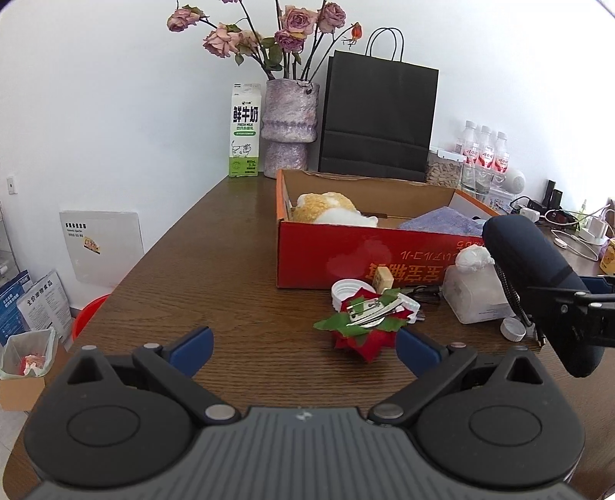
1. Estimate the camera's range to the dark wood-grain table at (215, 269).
30.5 cm
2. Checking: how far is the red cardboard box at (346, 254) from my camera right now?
26.4 cm
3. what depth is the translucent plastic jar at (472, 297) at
23.1 cm
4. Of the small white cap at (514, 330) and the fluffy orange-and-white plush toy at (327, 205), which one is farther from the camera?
The fluffy orange-and-white plush toy
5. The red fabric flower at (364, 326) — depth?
20.3 cm
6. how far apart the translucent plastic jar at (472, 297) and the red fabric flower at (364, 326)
11.6 cm
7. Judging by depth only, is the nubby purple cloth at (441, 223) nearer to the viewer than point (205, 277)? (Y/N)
N
